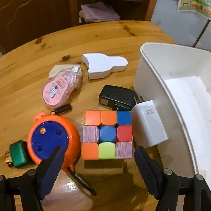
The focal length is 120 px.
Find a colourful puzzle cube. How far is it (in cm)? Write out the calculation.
Pixel: (107, 135)
Endpoints: (82, 135), (132, 135)
Size in pixels = 132 - 82 = 50 px
Physical size ≈ 5.3 cm
Distance from the camera = focal length * physical size / size in pixels = 120 * 5.3 / 50 = 12.7 cm
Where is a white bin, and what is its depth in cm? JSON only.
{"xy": [152, 80], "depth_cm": 13.2}
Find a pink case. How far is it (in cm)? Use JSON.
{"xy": [59, 88], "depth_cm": 17.2}
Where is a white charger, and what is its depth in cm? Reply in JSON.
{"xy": [149, 126], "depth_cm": 13.2}
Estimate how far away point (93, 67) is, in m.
0.198
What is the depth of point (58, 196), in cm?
14.4
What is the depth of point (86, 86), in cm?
21.0
